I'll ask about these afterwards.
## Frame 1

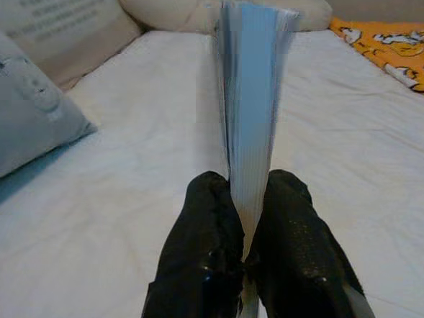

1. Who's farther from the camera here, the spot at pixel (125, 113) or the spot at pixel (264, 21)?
The spot at pixel (125, 113)
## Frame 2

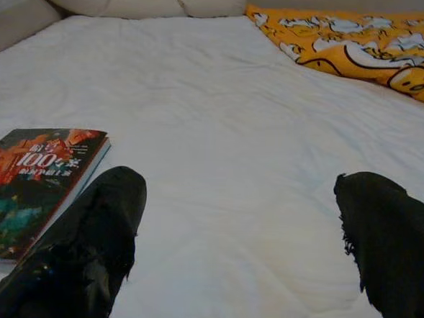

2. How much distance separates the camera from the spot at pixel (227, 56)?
771 millimetres
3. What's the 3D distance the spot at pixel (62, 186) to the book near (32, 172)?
52 millimetres
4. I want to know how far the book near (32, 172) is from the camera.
357 millimetres
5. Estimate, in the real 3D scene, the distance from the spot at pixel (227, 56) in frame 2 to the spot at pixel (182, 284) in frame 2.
632 millimetres
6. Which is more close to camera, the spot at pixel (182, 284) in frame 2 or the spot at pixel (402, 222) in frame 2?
The spot at pixel (402, 222) in frame 2
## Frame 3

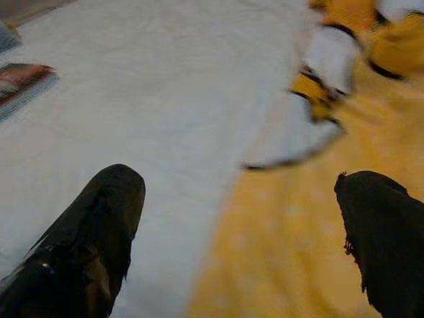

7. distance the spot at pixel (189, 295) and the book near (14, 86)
483 millimetres
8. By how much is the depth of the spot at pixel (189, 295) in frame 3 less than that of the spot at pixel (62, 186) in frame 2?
103 millimetres
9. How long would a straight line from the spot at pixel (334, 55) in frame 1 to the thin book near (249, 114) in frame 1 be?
897 millimetres
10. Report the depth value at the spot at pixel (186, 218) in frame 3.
275 millimetres
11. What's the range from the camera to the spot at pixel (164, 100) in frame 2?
559 millimetres
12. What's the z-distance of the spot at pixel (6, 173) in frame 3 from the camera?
371 millimetres
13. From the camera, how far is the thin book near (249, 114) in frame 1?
70 millimetres
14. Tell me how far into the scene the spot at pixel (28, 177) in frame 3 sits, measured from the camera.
360 millimetres
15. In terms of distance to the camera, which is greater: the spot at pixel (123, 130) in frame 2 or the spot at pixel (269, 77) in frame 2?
The spot at pixel (269, 77) in frame 2
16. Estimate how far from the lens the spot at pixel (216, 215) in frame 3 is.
268 millimetres
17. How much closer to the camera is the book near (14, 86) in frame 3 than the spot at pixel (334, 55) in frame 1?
333 millimetres
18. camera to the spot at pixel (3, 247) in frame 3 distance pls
307 millimetres
